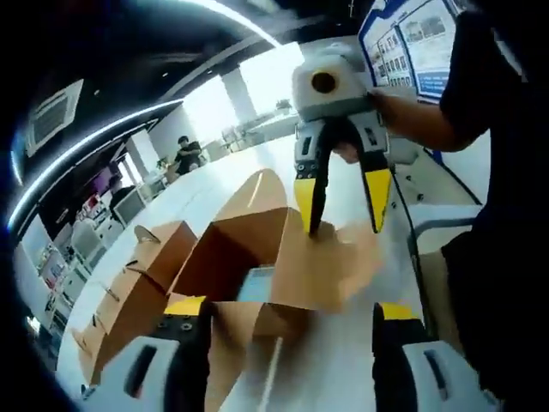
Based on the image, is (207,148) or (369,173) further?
(207,148)

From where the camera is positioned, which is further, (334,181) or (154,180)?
(154,180)

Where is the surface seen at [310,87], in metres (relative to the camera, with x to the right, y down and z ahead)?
(0.021, -0.123, 0.133)

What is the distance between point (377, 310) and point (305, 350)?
8.4cm

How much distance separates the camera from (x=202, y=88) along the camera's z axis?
3184 mm

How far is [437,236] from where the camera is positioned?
10.45 inches

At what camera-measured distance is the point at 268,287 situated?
20.0 cm

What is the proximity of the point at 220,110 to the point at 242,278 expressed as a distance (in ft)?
15.24

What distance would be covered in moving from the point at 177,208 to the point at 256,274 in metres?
0.51

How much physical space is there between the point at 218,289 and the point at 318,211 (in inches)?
5.64

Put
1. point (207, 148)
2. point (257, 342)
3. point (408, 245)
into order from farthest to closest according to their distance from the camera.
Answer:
point (207, 148), point (408, 245), point (257, 342)

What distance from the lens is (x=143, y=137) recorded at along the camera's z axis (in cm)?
370.6

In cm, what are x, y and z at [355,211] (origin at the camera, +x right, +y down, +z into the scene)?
(10.1, -1.4, 25.9)

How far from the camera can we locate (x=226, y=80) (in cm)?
309.0

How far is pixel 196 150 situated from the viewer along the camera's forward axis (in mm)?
2966

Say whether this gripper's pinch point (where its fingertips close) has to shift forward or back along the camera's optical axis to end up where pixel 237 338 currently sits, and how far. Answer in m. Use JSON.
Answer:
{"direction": "back", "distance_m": 0.031}

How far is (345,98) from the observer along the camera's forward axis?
5.44 inches

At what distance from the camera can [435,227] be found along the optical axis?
0.27 m

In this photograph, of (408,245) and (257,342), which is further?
(408,245)

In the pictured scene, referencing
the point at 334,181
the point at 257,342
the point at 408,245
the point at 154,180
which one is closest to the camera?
the point at 257,342

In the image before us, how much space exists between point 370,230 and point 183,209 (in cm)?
54.6

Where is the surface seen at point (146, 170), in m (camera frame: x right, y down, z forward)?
(-4.165, -1.481, 3.933)

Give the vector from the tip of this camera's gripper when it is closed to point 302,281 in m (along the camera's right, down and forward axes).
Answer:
(0.013, -0.007, 0.000)

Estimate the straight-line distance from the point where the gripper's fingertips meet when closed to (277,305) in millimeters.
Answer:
15

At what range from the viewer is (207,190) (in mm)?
573

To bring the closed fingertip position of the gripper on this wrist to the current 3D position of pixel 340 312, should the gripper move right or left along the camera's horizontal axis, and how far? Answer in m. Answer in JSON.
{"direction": "right", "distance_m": 0.052}

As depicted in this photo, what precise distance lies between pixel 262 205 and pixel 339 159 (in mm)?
323
